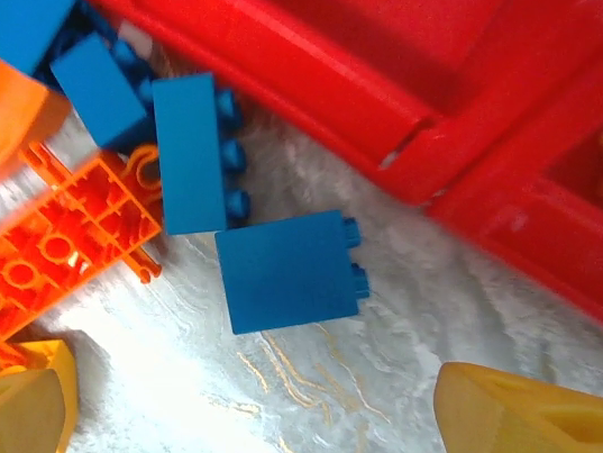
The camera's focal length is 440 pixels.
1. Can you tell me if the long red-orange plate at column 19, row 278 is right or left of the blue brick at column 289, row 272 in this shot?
left
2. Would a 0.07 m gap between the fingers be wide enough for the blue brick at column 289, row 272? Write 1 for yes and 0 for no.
1
